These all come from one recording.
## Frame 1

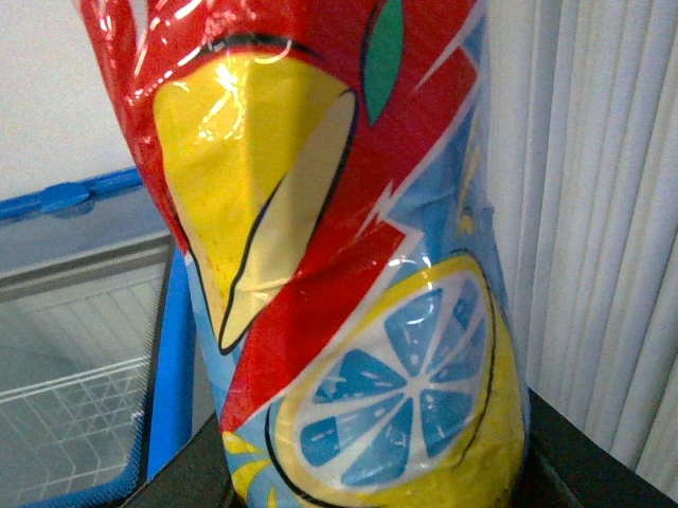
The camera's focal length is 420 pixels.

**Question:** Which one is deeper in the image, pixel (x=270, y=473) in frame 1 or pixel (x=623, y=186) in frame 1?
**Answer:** pixel (x=623, y=186) in frame 1

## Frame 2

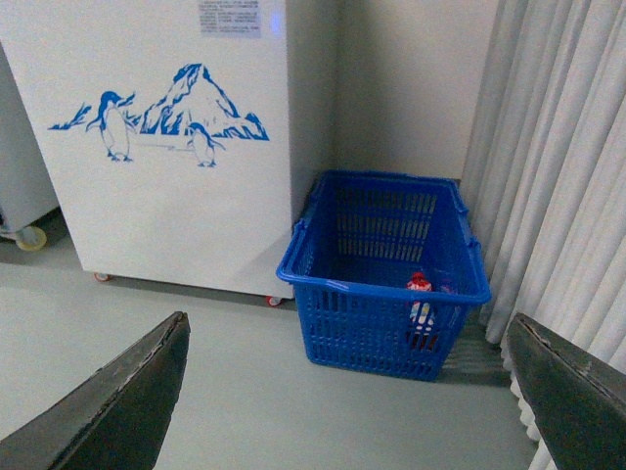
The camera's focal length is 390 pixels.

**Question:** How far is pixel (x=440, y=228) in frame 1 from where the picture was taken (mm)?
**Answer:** ~63 mm

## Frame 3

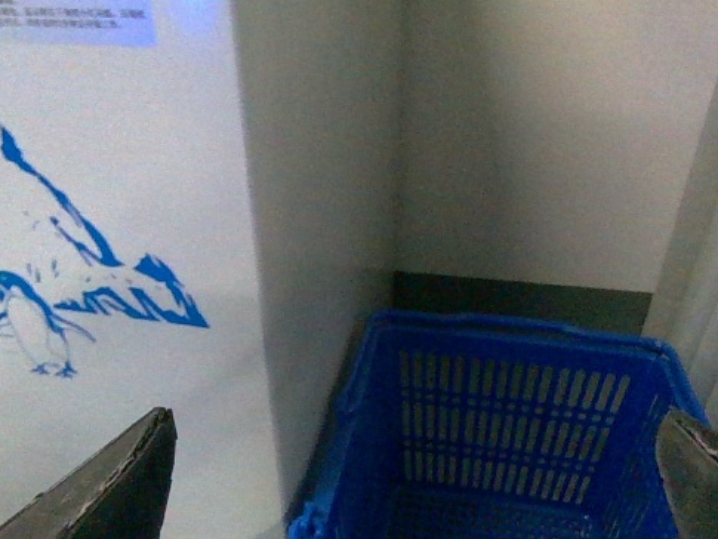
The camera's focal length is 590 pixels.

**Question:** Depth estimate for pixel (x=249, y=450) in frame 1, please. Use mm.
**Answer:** ~66 mm

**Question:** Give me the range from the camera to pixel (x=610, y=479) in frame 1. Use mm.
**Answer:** ~61 mm

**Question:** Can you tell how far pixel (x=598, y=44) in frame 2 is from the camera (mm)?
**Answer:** ~482 mm

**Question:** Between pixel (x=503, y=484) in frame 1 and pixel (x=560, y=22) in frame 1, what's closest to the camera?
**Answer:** pixel (x=503, y=484) in frame 1

